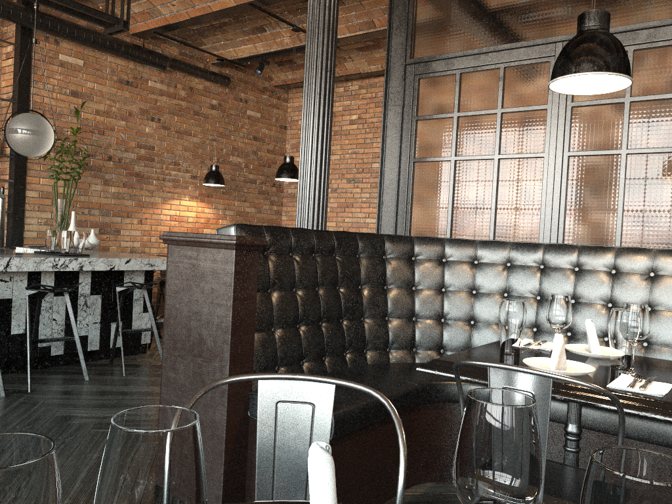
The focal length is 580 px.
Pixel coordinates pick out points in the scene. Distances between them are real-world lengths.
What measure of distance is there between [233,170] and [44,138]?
13.3 feet

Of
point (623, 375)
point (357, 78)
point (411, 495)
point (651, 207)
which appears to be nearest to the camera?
point (623, 375)

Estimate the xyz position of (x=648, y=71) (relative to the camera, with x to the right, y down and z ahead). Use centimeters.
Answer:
(178, -103, 333)

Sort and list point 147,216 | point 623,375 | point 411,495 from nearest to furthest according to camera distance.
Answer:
point 623,375 → point 411,495 → point 147,216

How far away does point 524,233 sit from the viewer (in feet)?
12.2

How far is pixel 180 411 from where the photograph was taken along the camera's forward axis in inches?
20.5

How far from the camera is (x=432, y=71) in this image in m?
4.11

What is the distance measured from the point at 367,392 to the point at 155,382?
3.52 metres

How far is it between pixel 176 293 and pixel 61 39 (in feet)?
16.7

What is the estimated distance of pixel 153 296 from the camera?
750cm

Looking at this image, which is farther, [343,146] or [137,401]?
[343,146]

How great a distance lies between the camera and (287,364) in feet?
8.75

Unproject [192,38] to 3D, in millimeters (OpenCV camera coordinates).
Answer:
(-1873, -2790, 7602)

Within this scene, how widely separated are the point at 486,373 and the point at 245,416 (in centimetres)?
106

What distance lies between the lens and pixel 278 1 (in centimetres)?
576

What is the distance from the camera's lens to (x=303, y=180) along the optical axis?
3677 millimetres

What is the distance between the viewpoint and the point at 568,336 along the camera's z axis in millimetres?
3055

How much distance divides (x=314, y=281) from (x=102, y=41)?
4.98 m

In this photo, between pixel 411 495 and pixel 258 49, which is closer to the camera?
pixel 411 495

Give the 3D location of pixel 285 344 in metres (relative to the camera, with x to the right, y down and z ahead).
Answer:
(-0.23, 0.43, 2.67)

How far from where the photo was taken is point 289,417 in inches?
50.7

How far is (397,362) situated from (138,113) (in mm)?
5335

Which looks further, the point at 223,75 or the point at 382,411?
the point at 223,75
